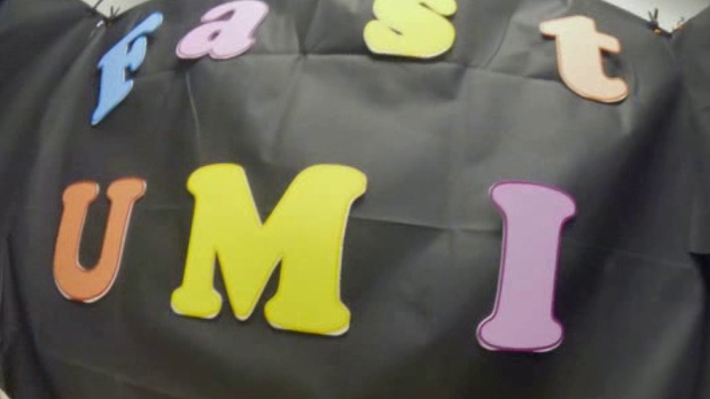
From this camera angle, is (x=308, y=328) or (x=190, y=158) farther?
(x=190, y=158)

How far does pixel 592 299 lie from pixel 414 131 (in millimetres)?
488

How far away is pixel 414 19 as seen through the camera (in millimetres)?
898

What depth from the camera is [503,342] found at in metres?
0.626

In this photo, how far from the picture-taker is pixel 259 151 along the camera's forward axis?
0.824 metres

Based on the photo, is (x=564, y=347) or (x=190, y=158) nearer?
(x=564, y=347)

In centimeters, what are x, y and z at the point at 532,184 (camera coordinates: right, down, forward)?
(31.5, -4.5, 71.8)

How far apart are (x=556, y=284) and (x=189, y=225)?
0.714 metres

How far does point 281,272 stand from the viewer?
724 mm

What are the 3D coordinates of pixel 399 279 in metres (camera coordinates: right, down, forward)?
(0.075, 0.151, 0.691)

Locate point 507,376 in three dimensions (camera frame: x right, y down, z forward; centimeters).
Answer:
(26.2, 33.8, 62.6)

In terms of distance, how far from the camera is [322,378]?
64.9 centimetres

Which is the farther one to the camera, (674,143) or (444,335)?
(674,143)

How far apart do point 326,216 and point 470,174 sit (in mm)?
271

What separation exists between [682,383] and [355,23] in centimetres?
115.1

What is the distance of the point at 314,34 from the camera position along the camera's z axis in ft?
2.971

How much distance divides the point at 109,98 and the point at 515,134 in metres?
1.052

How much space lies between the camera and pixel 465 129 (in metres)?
0.786

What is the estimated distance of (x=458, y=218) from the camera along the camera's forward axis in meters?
0.710

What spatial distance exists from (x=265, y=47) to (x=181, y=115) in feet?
0.844

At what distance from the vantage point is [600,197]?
2.317 feet
